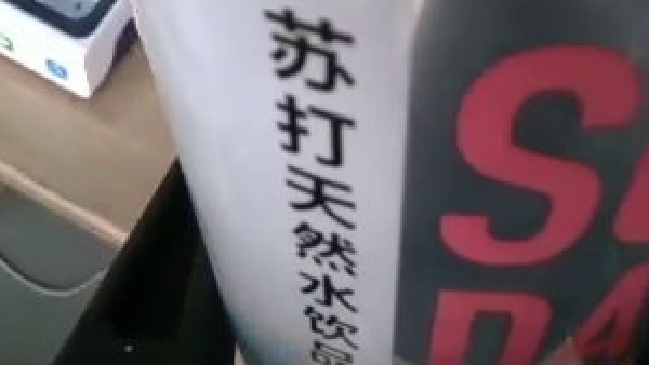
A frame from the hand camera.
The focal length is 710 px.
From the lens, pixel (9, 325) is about 1.088 m away.
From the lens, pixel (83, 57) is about 0.509 m away.
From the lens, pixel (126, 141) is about 0.525 m away.
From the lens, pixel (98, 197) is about 0.506 m away.
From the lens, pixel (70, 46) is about 0.509 m away.
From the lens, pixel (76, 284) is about 1.110 m away.
